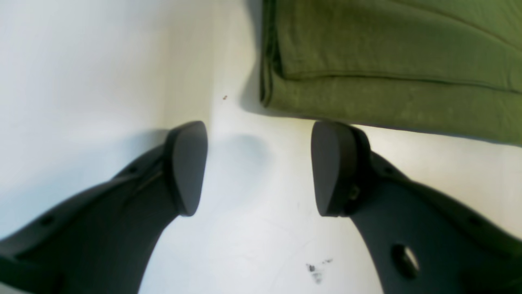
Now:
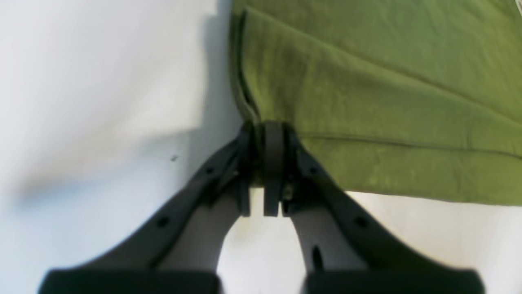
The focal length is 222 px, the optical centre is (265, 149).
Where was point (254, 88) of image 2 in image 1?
[287, 38]
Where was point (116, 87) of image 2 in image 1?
[183, 47]
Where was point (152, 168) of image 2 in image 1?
[214, 105]
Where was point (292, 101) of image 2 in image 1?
[320, 47]
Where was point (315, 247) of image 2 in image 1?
on the gripper
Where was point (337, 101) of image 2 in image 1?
[363, 45]
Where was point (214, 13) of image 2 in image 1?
out of view
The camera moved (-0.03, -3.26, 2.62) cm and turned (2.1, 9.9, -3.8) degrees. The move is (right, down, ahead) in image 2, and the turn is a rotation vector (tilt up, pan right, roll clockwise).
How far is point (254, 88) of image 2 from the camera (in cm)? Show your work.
Match in image 1: (287, 38)
Lens distortion: small
Without the rotation = (287, 38) rotated by (-2.1, -9.9, 3.8) degrees = (255, 49)
Disparity in y = 49 − 88 = -39 px
Pixels from centre = 49 − 149 = -100 px
Depth = (focal length × move down − pixels from centre × move ahead) / disparity = (222 × (-3.26) − (-100) × 2.62) / (-39) = (-723.72 − (-262)) / (-39) = -461.72 / (-39) = 11.8 cm
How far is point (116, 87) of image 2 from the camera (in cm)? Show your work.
Match in image 1: (183, 47)
Lens distortion: small
Without the rotation = (183, 47) rotated by (-2.1, -9.9, 3.8) degrees = (145, 42)
Disparity in y = 42 − 87 = -45 px
Pixels from centre = 42 − 149 = -107 px
Depth = (focal length × move down − pixels from centre × move ahead) / disparity = (222 × (-3.26) − (-107) × 2.62) / (-45) = (-723.72 − (-280.34)) / (-45) = -443.38 / (-45) = 9.9 cm
